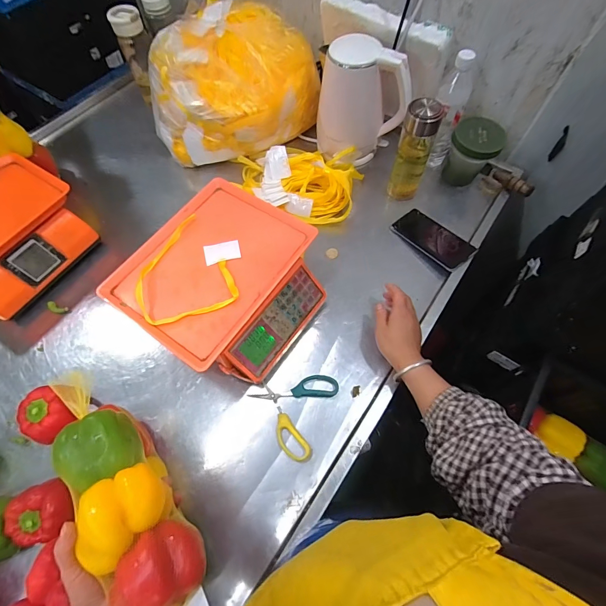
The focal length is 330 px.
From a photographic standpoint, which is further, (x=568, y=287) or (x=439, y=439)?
(x=568, y=287)

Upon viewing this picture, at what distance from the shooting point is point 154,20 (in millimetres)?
860

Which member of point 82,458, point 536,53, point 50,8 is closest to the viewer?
point 82,458

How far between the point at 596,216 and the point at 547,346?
27.3 cm

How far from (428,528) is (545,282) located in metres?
0.583

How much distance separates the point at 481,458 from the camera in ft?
1.194

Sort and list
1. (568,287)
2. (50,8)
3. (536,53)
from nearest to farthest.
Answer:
(568,287), (536,53), (50,8)

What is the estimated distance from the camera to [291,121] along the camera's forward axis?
762mm

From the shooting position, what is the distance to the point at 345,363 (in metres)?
0.586

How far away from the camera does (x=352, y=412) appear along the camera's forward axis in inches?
21.35

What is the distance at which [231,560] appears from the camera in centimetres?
46.7

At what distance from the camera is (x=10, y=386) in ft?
1.924

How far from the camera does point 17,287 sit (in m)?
0.618

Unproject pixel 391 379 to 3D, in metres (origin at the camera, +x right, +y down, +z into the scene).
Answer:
(0.144, 0.126, 0.543)

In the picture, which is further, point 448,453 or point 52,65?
point 52,65

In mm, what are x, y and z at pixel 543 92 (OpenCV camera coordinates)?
(467, -409, 644)

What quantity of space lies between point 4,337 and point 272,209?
0.563 metres

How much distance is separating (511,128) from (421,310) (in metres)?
0.467

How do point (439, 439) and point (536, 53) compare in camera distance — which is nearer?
point (439, 439)

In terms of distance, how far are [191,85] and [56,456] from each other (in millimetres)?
692

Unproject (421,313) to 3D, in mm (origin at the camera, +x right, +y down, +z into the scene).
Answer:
(216, 20, 606)

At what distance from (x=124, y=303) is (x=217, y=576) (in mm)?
416

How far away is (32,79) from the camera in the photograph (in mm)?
1021
